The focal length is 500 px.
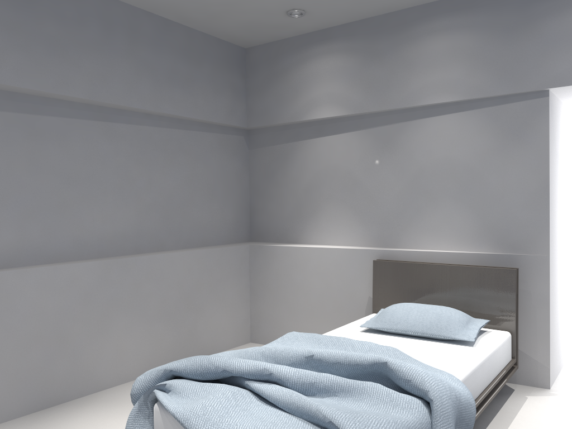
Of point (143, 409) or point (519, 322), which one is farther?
point (519, 322)

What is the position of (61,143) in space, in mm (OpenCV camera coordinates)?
(-1514, -477, 3343)

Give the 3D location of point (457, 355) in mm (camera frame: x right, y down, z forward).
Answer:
(941, 775, 2723)

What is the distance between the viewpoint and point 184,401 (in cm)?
201

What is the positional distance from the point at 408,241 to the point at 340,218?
0.64 m

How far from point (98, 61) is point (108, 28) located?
26 centimetres

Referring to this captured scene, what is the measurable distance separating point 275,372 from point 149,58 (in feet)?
8.84

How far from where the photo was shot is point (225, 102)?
14.7 feet

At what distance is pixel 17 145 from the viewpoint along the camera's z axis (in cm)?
311

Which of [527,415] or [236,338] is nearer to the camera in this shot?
[527,415]

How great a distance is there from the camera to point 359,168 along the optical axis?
13.6ft

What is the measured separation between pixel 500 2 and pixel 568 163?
145 centimetres

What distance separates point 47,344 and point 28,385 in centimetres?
25

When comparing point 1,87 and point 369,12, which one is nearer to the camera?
point 1,87

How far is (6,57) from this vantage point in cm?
292

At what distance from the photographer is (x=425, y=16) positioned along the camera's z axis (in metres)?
3.70

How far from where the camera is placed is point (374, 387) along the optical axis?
205 centimetres

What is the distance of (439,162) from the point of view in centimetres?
373

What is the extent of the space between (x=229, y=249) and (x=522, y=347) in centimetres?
239

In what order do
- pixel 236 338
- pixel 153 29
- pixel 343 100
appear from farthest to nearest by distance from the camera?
1. pixel 236 338
2. pixel 343 100
3. pixel 153 29

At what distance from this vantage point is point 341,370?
7.34 ft

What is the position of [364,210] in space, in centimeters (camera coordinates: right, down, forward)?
(65, -3, 412)

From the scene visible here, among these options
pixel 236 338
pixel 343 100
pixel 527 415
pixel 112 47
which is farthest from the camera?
pixel 236 338
